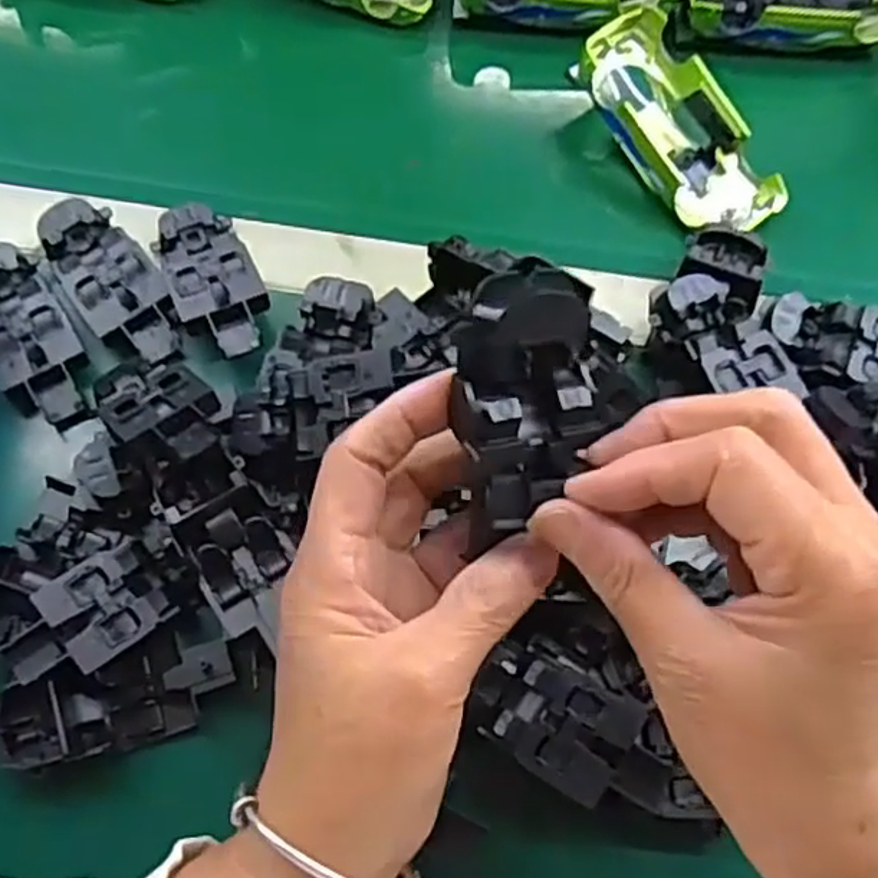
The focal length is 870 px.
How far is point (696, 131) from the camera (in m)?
0.458
